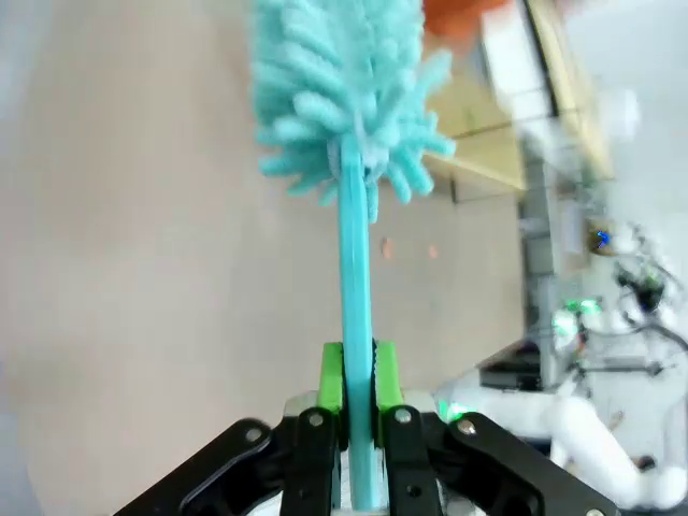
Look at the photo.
Depth estimate for the point at 343,371, please. -> 12.9 centimeters
What's the straight distance from the point at 611,486 over to the point at 343,371? -> 91.1 centimeters
Given the point at 627,354 and the point at 447,298, return the one closer to the camera. -> the point at 447,298
